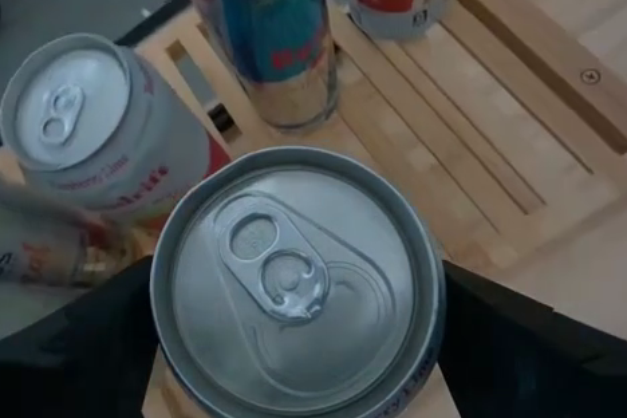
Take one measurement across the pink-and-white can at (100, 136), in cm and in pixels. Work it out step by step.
Real span ≈ 5.9 cm
Opposite edges: (45, 190), (160, 78)
Span in pixels = √((160 − 45)² + (190 − 78)²) = 161 px
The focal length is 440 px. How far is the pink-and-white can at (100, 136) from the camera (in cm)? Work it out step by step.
Distance = focal length × real span ÷ span in pixels = 440 × 5.9 ÷ 161 = 16.1 cm
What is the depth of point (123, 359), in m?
0.077
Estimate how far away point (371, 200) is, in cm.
8.5
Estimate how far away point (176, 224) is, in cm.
8.7
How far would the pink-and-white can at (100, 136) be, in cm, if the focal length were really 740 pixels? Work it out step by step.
Distance = focal length × real span ÷ span in pixels = 740 × 5.9 ÷ 161 = 27.1 cm
